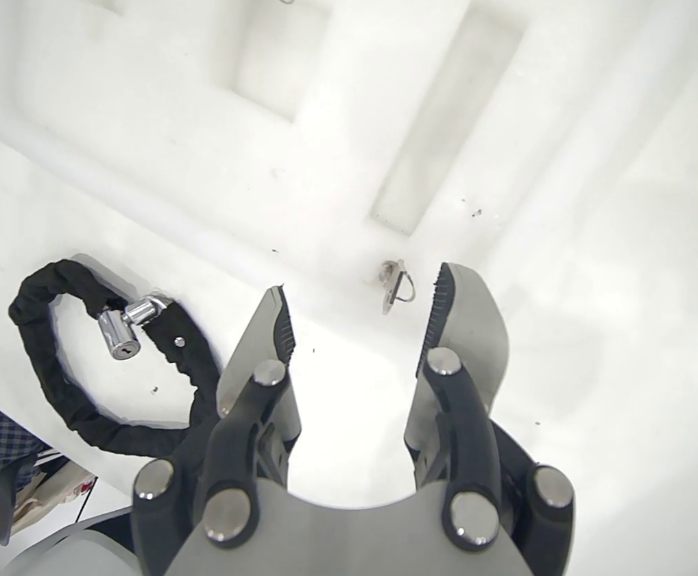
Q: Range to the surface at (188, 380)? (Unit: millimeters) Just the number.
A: 279
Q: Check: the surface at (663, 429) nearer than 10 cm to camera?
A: nope
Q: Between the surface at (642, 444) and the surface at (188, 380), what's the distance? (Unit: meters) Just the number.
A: 0.343
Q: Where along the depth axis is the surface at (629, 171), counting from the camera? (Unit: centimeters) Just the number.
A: 14.3
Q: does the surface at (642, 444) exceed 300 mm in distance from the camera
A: nope
